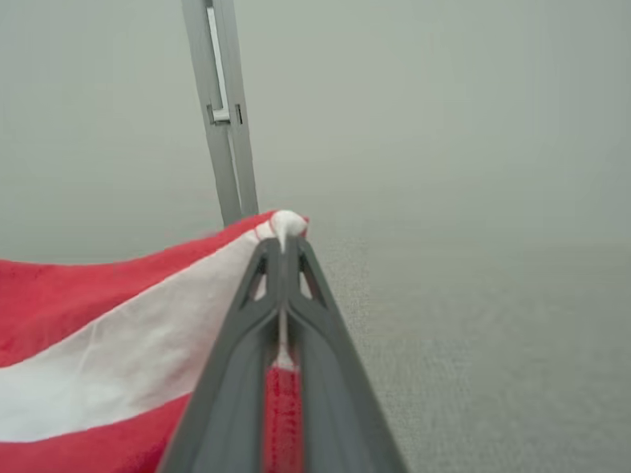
Given the surface at [512, 194] and the surface at [334, 32], return the one closer to the camera.
A: the surface at [334, 32]
B: the surface at [512, 194]
A
How far does the surface at [485, 470] lie from the point of view of this shot?
A: 14.3 cm
B: 24.5 cm
C: 41.9 cm
D: 8.3 cm
B
Give me the range from the camera to the surface at [567, 35].
A: 62.3 cm
B: 14.3 cm
C: 29.9 cm
D: 129.9 cm
A
Could you check which is nearer to the camera, the surface at [235, 38] or the surface at [455, 410]?
A: the surface at [235, 38]
B: the surface at [455, 410]
B
Give me the range from the camera to the surface at [431, 147].
A: 579.5 cm
B: 70.0 cm
C: 286.5 cm
D: 141.6 cm
B
